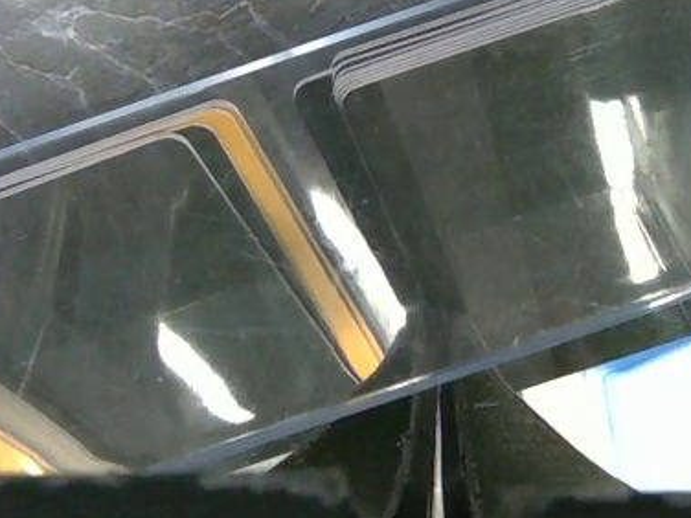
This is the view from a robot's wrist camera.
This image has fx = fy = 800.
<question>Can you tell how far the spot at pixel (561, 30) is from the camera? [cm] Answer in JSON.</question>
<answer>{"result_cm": 11.3}</answer>
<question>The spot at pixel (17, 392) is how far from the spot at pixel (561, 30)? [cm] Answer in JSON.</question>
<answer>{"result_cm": 11.1}</answer>
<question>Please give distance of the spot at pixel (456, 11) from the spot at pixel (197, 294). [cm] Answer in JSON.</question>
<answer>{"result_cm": 6.4}</answer>
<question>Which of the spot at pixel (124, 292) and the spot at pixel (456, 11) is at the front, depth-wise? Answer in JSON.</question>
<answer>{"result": "spot at pixel (456, 11)"}</answer>
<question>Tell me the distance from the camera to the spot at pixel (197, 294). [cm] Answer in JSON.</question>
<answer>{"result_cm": 13.9}</answer>
